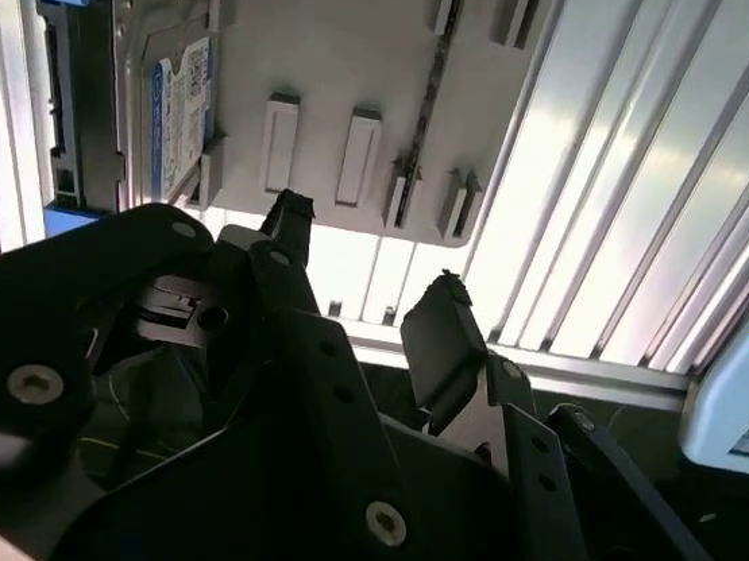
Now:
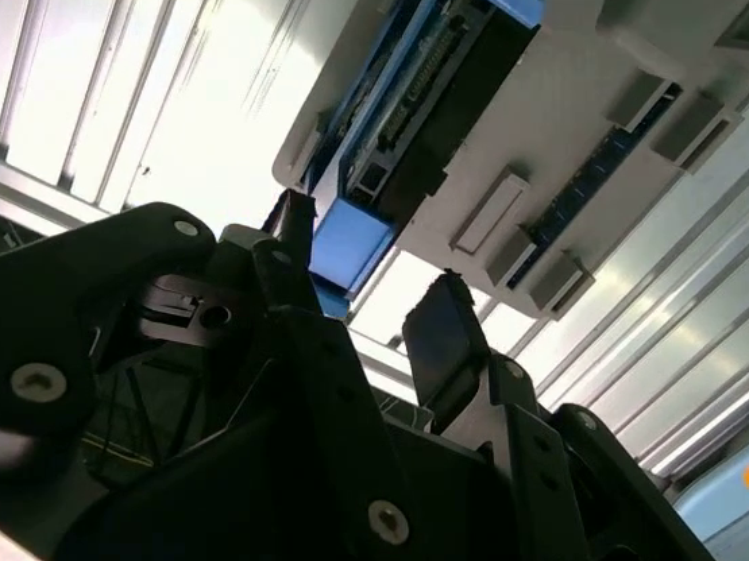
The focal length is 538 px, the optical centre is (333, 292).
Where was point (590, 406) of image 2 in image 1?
[564, 320]
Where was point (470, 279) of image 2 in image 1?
[372, 230]
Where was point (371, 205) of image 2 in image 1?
[81, 206]
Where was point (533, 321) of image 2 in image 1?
[461, 251]
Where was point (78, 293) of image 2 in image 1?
on the gripper
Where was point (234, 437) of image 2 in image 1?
on the gripper
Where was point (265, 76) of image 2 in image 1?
hidden
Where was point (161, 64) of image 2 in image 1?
[21, 128]
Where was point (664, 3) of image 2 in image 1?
out of view
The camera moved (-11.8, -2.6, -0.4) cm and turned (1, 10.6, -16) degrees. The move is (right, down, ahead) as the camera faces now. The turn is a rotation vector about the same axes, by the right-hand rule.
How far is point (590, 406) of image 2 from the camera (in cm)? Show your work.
Same point in image 1: (564, 320)
Lens distortion: small
With the camera's turn undone = (564, 320) rotated by (-1, -10.6, 16) degrees = (438, 373)
Disparity in x = 438 - 590 = -152 px
Pixels from centre = 438 - 333 = 105 px
Depth = (focal length × move right - pixels from centre × move ahead) / disparity = (538 × (-11.8) - 105 × (-0.4)) / (-152) = (-6348.4 - (-42)) / (-152) = -6306.4 / (-152) = 41.5 cm
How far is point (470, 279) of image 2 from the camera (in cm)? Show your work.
Same point in image 1: (372, 230)
Lens distortion: small
With the camera's turn undone = (372, 230) rotated by (-1, -10.6, 16) degrees = (288, 239)
Disparity in x = 288 - 470 = -182 px
Pixels from centre = 288 - 333 = -45 px
Depth = (focal length × move right - pixels from centre × move ahead) / disparity = (538 × (-11.8) - (-45) × (-0.4)) / (-182) = (-6348.4 - 18) / (-182) = -6366.4 / (-182) = 35.0 cm
